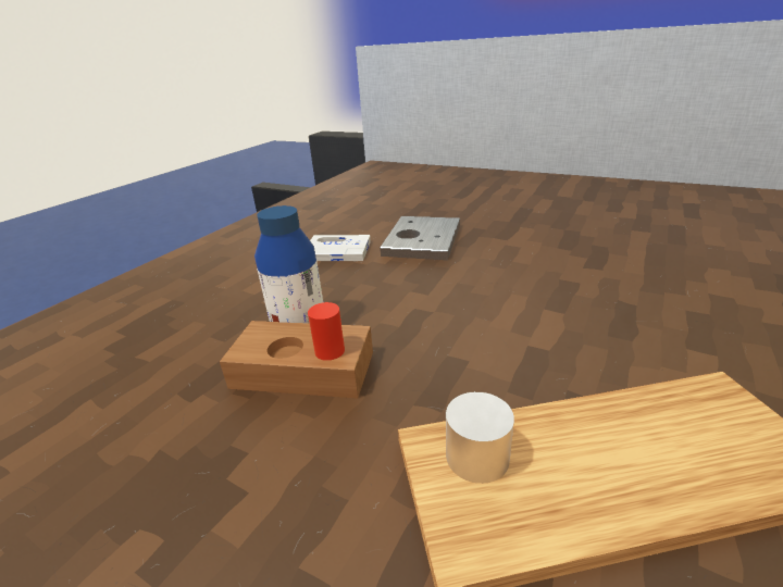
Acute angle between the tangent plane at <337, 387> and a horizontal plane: 90°
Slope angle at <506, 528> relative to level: 0°
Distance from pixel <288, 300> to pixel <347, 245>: 18 cm
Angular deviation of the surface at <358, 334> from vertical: 90°
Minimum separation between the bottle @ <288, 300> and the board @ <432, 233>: 13 cm
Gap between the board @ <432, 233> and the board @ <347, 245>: 2 cm
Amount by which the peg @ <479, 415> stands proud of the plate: 3 cm
